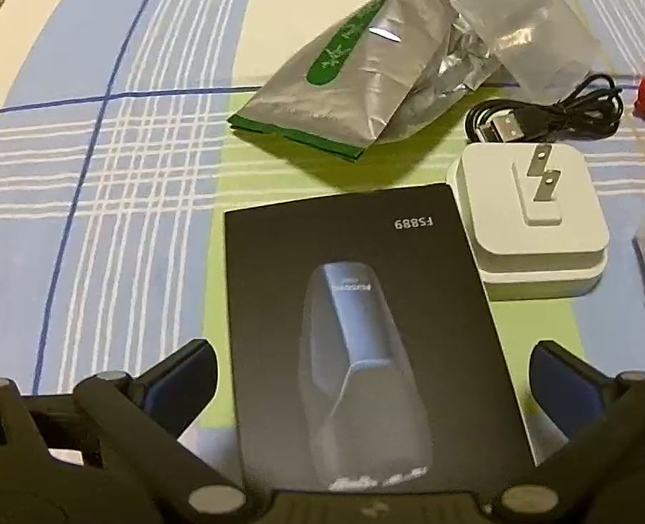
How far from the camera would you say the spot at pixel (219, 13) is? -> 29.9 cm
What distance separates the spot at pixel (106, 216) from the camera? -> 23.4 cm
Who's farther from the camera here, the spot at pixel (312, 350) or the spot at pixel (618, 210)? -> The spot at pixel (618, 210)
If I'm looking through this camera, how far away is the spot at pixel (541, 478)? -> 6.5 cm
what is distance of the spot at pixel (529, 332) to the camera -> 19.7 cm
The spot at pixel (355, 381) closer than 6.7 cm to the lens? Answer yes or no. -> No
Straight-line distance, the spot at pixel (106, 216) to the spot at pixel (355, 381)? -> 15.9 cm
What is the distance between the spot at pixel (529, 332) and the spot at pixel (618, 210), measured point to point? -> 8.1 cm
